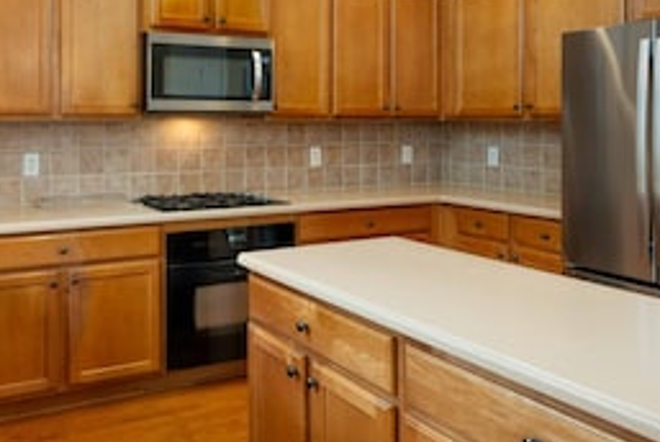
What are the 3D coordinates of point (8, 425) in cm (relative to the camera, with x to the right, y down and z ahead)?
(-143, 89, 288)

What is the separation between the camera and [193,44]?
323cm

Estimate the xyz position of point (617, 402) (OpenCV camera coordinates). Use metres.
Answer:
(0.42, 0.26, 1.15)

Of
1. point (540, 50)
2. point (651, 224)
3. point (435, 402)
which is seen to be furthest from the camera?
point (540, 50)

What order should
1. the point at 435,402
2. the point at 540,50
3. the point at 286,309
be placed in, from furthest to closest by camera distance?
the point at 540,50 > the point at 286,309 > the point at 435,402

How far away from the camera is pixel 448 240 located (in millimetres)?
4037

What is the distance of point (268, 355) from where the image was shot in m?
2.08

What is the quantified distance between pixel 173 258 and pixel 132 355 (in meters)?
0.49

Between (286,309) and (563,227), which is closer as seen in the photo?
(286,309)

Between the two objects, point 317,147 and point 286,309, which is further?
point 317,147

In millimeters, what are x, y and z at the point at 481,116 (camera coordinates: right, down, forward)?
(874, -654, 4110)

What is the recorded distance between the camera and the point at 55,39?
2924mm

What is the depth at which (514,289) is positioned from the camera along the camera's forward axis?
5.78ft

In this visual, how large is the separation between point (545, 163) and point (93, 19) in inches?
109

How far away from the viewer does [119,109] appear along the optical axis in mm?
3155

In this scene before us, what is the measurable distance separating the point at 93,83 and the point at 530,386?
2511 millimetres

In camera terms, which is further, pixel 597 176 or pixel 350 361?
pixel 597 176

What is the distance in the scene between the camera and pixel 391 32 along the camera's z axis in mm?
4028

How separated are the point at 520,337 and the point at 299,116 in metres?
2.57

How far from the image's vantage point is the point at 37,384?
2.88 metres

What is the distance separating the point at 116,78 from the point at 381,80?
166cm

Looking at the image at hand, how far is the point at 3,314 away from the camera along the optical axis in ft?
9.00

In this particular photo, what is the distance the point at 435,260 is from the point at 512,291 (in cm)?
34
